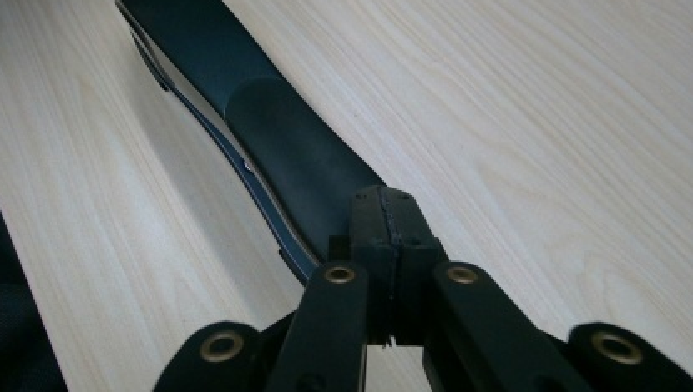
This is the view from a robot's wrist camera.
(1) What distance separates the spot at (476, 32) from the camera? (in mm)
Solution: 254 millimetres, roughly.
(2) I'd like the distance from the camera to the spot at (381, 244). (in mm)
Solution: Roughly 80 millimetres from the viewpoint.
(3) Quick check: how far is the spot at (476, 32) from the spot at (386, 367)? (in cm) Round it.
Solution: Looks like 23 centimetres.
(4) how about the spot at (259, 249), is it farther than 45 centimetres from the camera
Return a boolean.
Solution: false
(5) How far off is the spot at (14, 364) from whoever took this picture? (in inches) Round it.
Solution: The depth is 8 inches.
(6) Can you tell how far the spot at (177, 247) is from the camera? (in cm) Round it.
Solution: Somewhere near 20 centimetres.
